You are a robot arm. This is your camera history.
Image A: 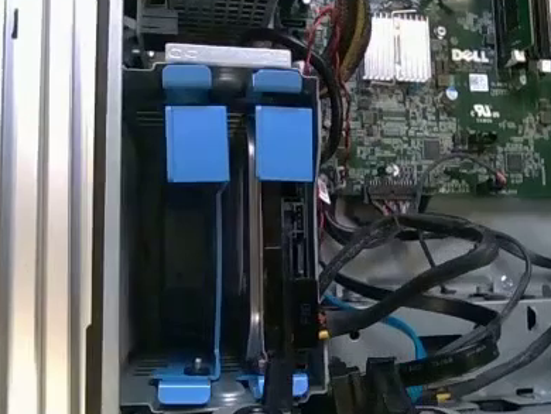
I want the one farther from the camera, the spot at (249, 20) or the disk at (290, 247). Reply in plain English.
Farther: the spot at (249, 20)

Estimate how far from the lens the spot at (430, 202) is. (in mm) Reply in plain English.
Around 352 millimeters.

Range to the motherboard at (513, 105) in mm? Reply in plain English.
363 millimeters, roughly.

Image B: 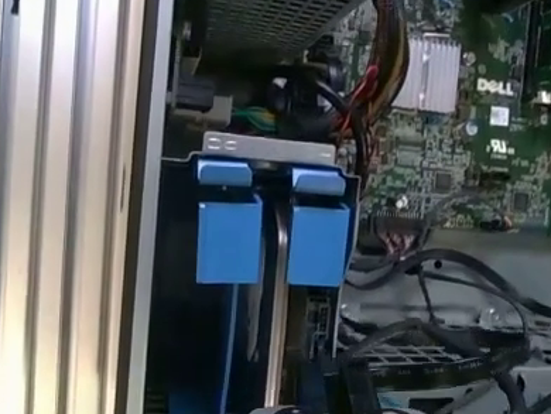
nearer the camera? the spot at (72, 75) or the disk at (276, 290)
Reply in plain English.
The disk at (276, 290) is closer to the camera.

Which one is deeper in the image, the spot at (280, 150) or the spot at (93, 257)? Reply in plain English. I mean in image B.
It's the spot at (93, 257).

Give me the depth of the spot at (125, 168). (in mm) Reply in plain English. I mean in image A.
I'd say 179 millimeters.

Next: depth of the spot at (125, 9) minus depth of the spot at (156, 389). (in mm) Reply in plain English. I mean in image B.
Looks like 59 millimeters.

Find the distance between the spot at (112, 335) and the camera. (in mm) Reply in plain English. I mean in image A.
169 millimeters.

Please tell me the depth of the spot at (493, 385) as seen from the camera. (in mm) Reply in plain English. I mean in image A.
It's 255 millimeters away.

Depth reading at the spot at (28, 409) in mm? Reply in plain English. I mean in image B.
It's about 324 millimeters away.

